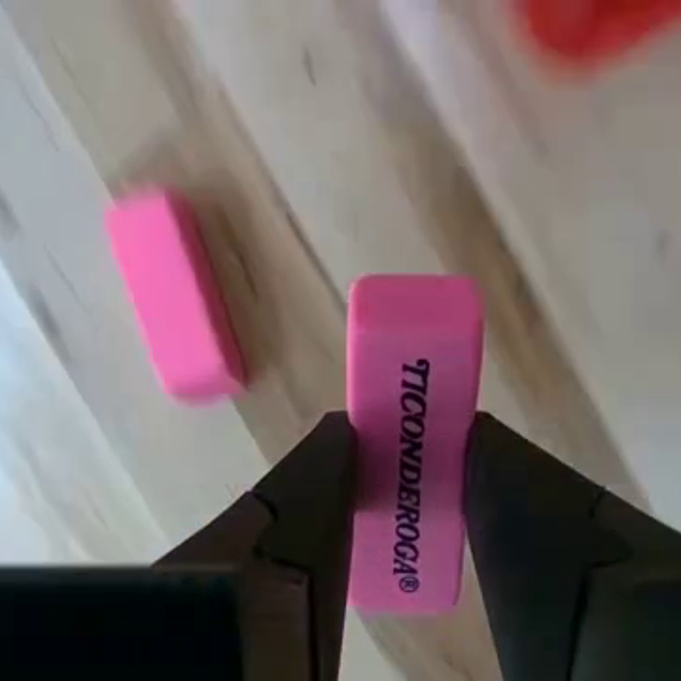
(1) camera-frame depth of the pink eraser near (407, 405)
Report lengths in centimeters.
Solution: Around 9.3 centimeters.
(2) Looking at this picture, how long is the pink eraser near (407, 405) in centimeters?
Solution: Around 5.7 centimeters.
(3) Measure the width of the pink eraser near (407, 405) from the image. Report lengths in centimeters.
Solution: Around 1.7 centimeters.
